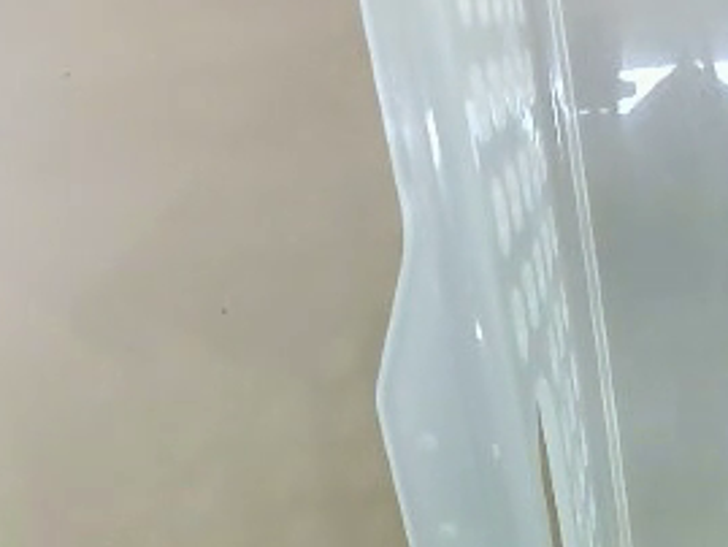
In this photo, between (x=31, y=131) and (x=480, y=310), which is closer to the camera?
(x=480, y=310)

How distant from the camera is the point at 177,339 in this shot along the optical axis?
179 mm

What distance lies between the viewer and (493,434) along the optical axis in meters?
0.090

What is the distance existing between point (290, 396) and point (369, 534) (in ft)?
0.104

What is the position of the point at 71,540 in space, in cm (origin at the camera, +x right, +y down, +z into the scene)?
(-6.1, 5.2, 19.0)

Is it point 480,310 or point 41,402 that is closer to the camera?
point 480,310

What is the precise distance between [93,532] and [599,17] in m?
0.136

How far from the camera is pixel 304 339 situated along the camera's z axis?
0.178 m

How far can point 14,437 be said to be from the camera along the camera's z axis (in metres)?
0.184

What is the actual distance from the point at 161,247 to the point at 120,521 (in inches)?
2.19

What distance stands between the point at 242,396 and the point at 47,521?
0.050 metres

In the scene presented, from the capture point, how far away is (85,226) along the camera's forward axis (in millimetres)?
175

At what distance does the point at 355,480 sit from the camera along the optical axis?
0.184 m

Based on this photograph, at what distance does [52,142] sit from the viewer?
0.171 m

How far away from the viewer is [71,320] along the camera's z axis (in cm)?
17.8

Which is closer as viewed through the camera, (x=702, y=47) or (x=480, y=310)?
(x=480, y=310)

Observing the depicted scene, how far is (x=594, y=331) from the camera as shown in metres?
0.168

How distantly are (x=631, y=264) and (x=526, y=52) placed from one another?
0.135 feet

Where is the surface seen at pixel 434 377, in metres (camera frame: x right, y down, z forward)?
(0.006, 0.009, 0.089)

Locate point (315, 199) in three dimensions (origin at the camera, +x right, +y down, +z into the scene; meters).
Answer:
(-0.009, -0.013, 0.173)

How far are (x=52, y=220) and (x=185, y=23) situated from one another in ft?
0.139
